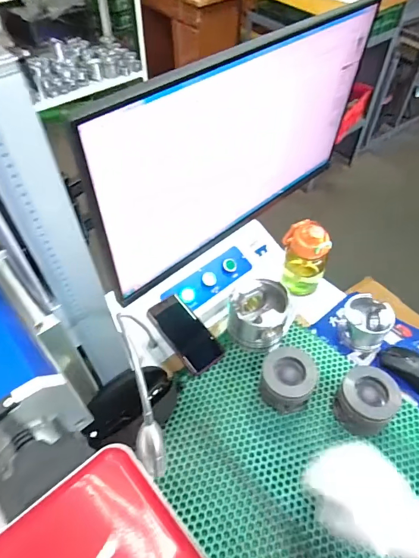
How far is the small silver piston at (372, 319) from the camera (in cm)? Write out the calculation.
Endpoints: (368, 293), (368, 352)
Actual span ≈ 11.6 cm
Apparent span = 352 - 293 = 59 px
Focal length ≈ 380 px
Distance from the camera = focal length · actual span / apparent span = 380 · 11.6 / 59 = 74.7 cm
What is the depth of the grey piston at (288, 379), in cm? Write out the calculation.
Endpoints: (288, 346), (288, 413)
Actual span ≈ 11.5 cm
Apparent span = 413 - 346 = 67 px
Distance from the camera = focal length · actual span / apparent span = 380 · 11.5 / 67 = 65.2 cm
